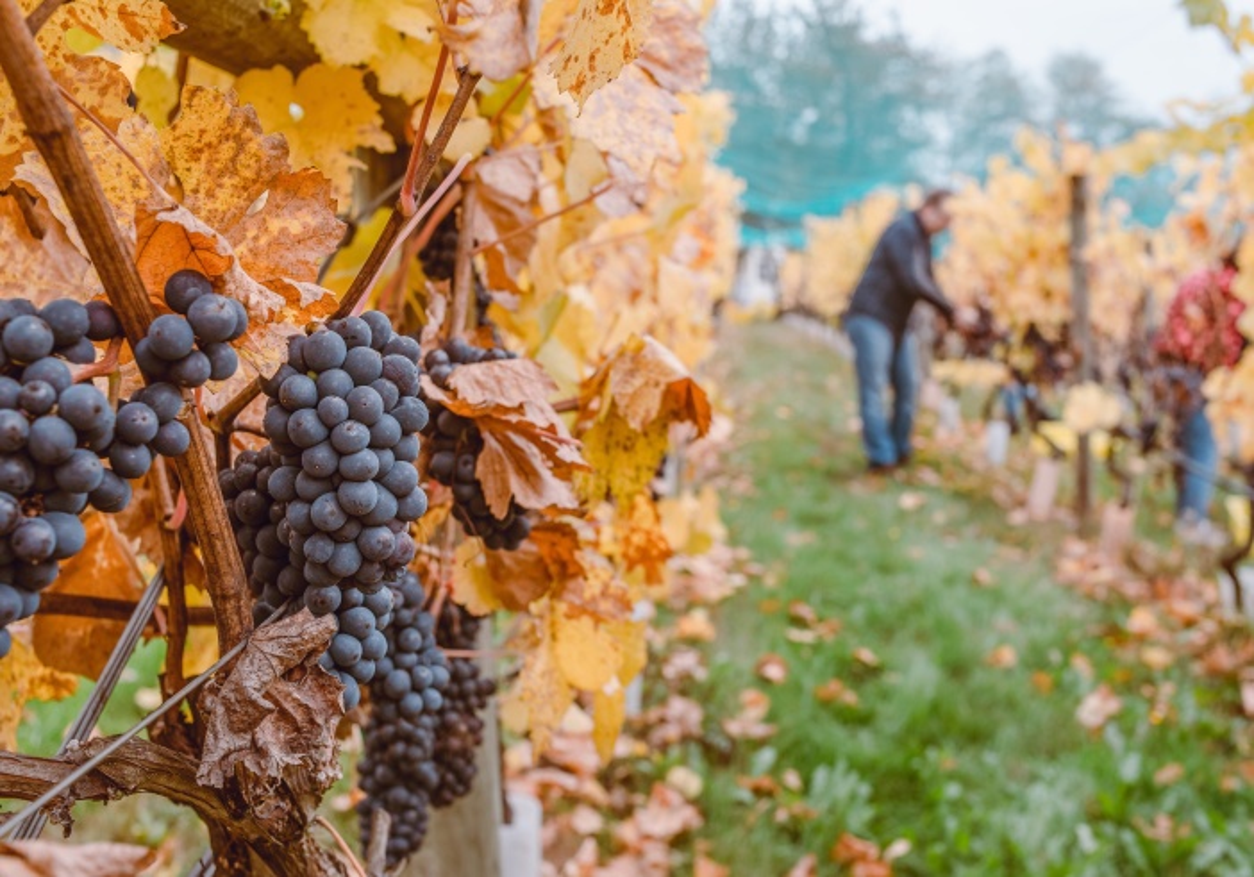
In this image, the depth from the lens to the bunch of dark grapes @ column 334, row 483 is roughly 46.7 centimetres.
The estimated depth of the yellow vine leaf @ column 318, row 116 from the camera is 71.7 centimetres.
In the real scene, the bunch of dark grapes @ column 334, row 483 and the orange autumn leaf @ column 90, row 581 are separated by 24.0 centimetres, point to point.
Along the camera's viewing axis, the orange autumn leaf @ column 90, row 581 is 62.9 centimetres out.
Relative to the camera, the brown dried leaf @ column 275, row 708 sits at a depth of 46.8 centimetres.
